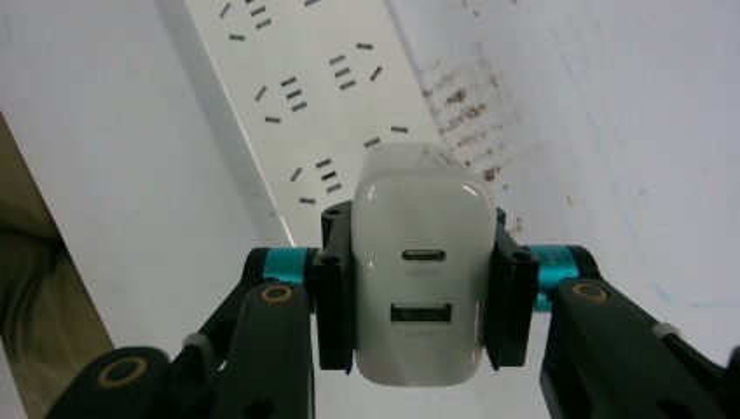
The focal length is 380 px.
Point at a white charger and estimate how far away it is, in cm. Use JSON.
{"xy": [423, 271], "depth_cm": 8.4}
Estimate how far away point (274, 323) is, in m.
0.06
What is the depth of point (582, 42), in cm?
19.8
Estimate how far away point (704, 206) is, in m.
0.20
